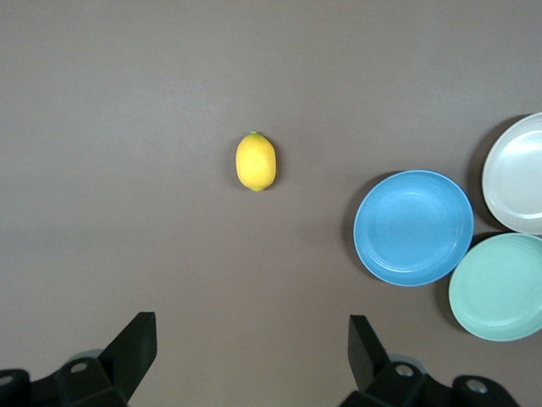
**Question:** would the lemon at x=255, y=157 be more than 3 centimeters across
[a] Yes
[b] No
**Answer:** a

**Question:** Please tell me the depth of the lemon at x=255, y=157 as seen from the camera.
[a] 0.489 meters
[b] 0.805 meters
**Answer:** a

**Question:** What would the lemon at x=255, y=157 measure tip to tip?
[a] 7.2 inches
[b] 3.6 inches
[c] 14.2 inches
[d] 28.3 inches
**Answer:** b

